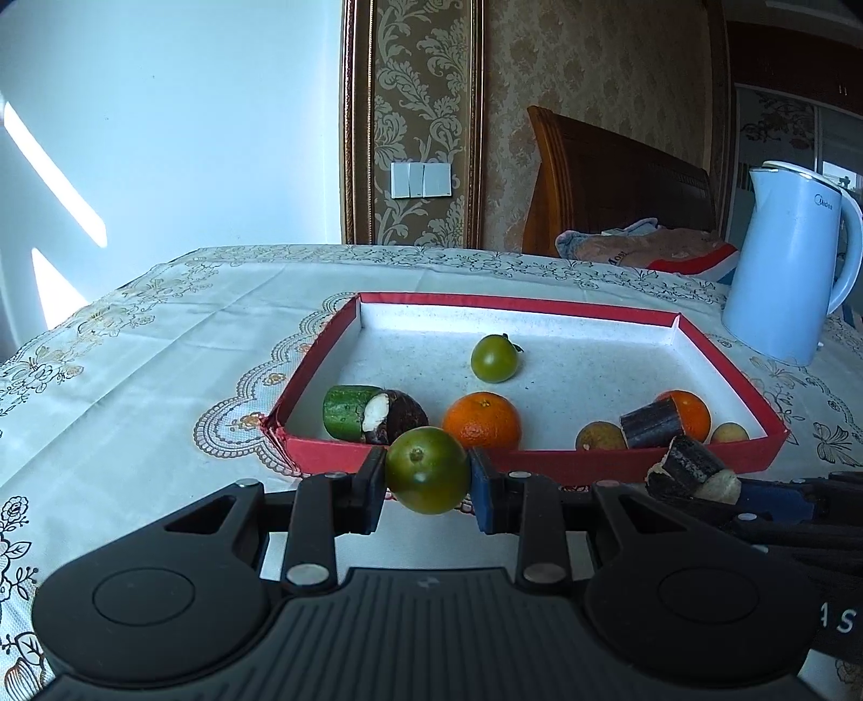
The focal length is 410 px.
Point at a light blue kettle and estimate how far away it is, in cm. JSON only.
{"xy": [765, 293], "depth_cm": 34.7}
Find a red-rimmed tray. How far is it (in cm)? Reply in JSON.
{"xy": [594, 361], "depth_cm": 32.3}
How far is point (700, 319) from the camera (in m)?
0.431
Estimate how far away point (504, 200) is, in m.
1.188
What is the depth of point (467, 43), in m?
0.841
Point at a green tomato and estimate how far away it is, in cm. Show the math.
Pixel: (495, 354)
Edges: (490, 383), (499, 335)
Apparent size = sqrt((499 - 490)^2 + (383 - 335)^2) = 49 px
Real size: about 3.5 cm
Depth = focal length * real size / apparent size = 410 * 3.5 / 49 = 29.3 cm
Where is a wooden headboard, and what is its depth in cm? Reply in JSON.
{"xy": [597, 178], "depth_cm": 124.7}
